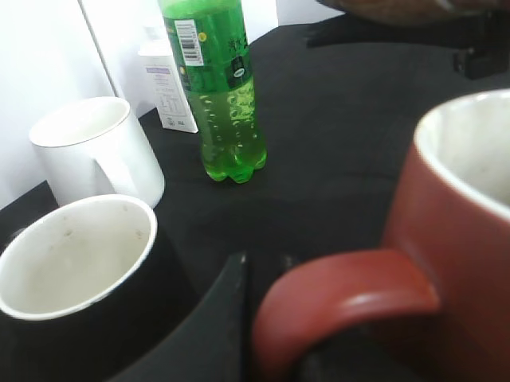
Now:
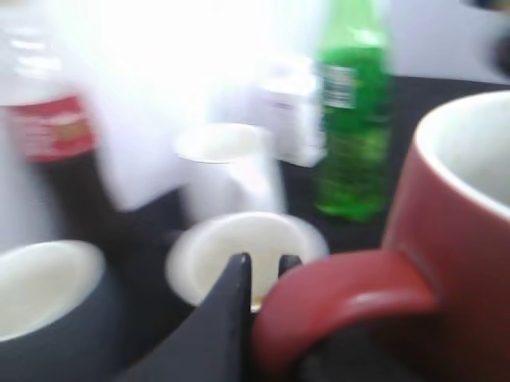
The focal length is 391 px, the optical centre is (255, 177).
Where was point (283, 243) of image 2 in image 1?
[136, 223]
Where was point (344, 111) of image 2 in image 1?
[196, 69]
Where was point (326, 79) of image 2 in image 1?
[175, 35]
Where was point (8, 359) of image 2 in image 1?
out of view
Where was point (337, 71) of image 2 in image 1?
[180, 25]
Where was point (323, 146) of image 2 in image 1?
[192, 109]
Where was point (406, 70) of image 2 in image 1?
[299, 16]
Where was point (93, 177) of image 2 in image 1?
out of view
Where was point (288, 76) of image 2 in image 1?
[156, 36]
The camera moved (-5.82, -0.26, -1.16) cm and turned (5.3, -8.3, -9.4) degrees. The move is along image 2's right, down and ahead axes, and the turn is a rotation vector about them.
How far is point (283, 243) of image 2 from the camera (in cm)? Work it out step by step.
In image 1: (136, 223)
Lens distortion: small
With the camera's turn undone = (136, 223) rotated by (-5.3, 8.3, 9.4) degrees = (186, 243)
Parallax in x = 186 − 283 = -97 px
Pixels from centre = 186 − 255 = -69 px
Depth = (focal length × move right − pixels from centre × move ahead) / parallax = (391 × (-5.82) − (-69) × (-1.16)) / (-97) = (-2275.62 − 80.04) / (-97) = -2355.66 / (-97) = 24.3 cm
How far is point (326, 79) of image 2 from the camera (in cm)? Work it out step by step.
In image 1: (175, 35)
Lens distortion: small
With the camera's turn undone = (175, 35) rotated by (-5.3, 8.3, 9.4) degrees = (254, 70)
Parallax in x = 254 − 326 = -72 px
Pixels from centre = 254 − 255 = -1 px
Depth = (focal length × move right − pixels from centre × move ahead) / parallax = (391 × (-5.82) − (-1) × (-1.16)) / (-72) = (-2275.62 − 1.16) / (-72) = -2276.78 / (-72) = 31.6 cm
